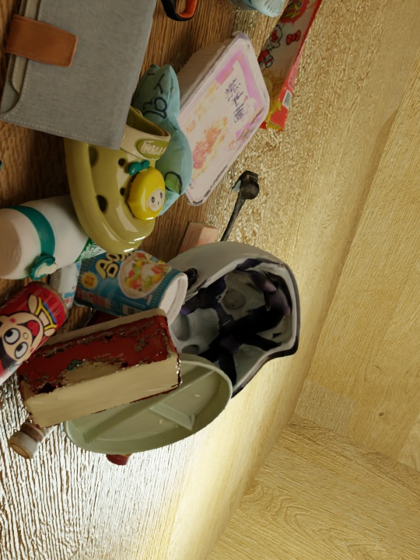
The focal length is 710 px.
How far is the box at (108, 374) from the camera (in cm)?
75.3
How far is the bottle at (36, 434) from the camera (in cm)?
83.4
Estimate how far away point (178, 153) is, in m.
0.684
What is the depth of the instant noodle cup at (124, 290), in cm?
81.4
